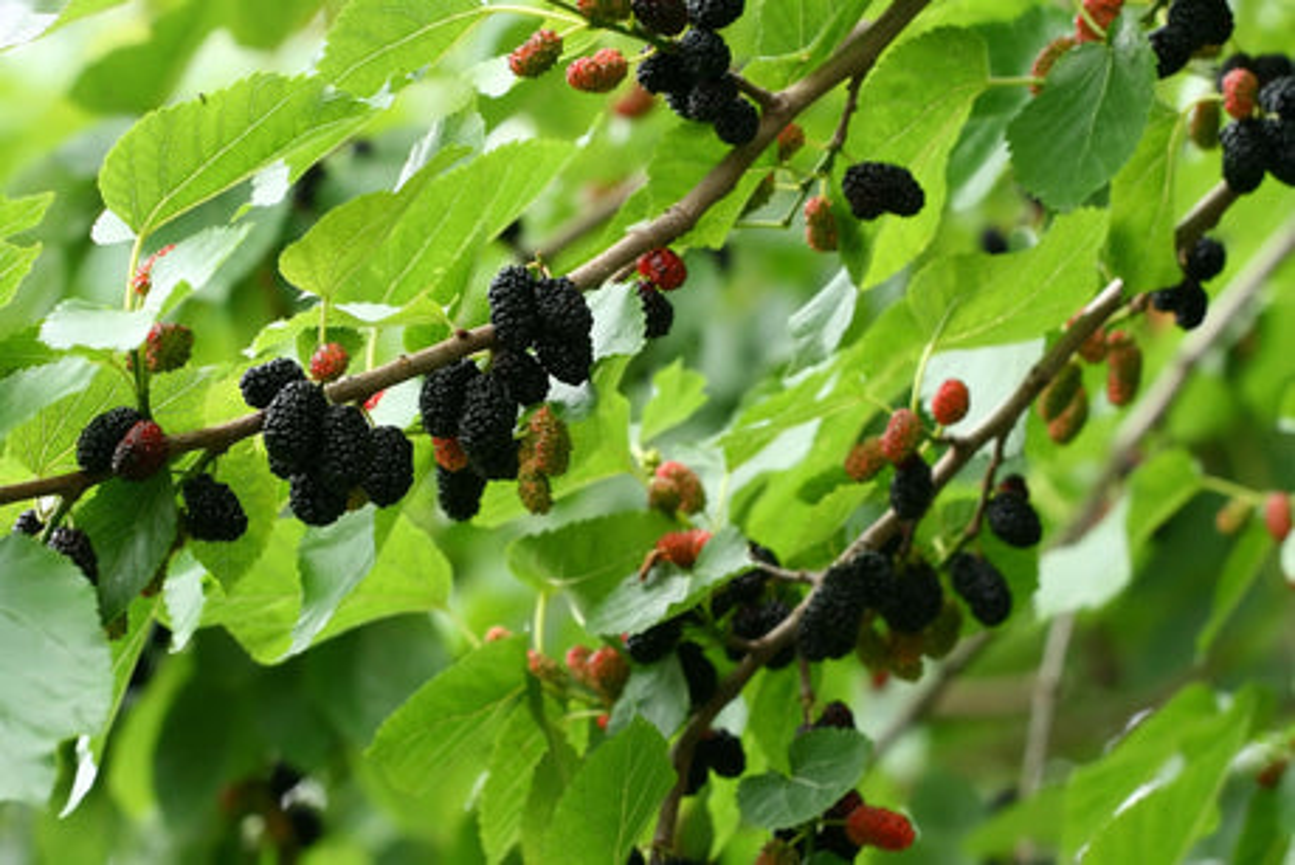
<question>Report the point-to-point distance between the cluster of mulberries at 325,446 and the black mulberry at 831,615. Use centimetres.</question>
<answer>about 15.0cm</answer>
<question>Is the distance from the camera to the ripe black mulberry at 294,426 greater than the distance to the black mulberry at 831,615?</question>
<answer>no</answer>
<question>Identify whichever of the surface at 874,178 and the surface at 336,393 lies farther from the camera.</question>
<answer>the surface at 874,178</answer>
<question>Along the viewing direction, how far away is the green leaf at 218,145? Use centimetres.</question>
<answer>about 53.7cm</answer>
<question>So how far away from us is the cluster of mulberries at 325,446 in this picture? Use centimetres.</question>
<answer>about 51.4cm</answer>
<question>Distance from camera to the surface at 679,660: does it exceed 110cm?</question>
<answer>no</answer>
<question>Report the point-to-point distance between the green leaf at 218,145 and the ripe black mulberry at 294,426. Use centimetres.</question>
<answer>about 6.9cm</answer>
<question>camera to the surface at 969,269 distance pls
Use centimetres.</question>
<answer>about 64.2cm</answer>
